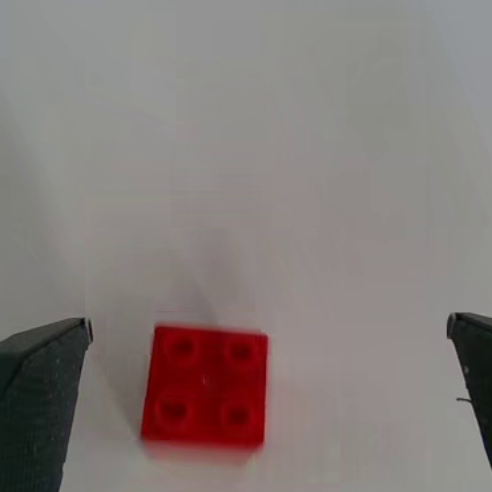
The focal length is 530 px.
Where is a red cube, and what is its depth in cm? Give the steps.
Location: (206, 384)
Edge pixels: (147, 382), (267, 393)
Apparent span = sqrt((267 - 147)^2 + (393 - 382)^2) = 121 px
Physical span: about 3.1 cm
Depth = focal length * physical span / apparent span = 530 * 3.1 / 121 = 13.6 cm
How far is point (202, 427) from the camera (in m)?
0.128
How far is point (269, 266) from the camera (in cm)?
17.8
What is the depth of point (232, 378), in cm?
13.4
